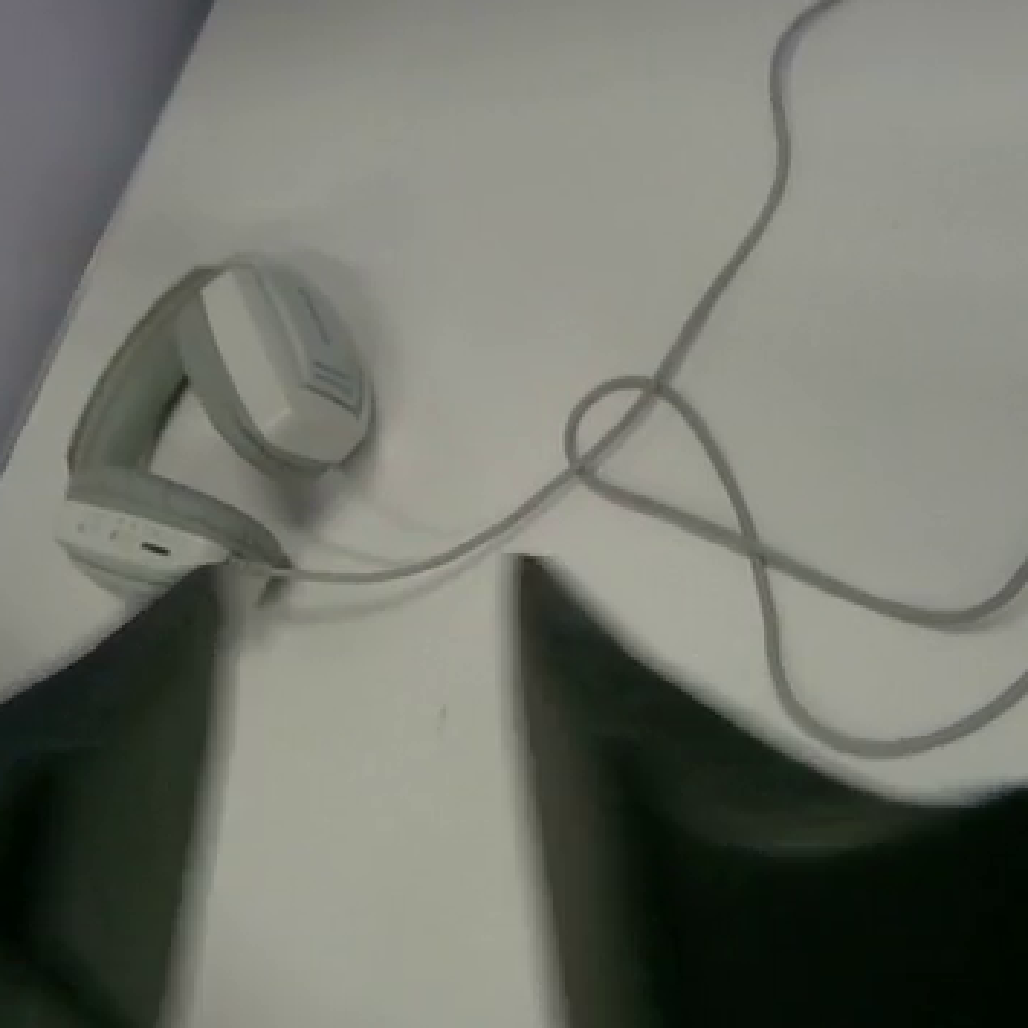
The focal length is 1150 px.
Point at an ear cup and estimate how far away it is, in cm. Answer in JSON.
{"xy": [108, 485], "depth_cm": 52.7}
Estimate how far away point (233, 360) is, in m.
0.506
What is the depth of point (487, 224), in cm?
56.6
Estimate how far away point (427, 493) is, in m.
0.525
